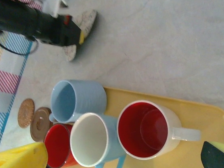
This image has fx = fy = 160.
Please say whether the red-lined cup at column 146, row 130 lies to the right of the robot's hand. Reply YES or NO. YES
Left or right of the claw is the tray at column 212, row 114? right
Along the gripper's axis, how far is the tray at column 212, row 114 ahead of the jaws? 0.140 m
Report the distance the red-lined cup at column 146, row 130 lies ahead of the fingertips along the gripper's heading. 0.167 m
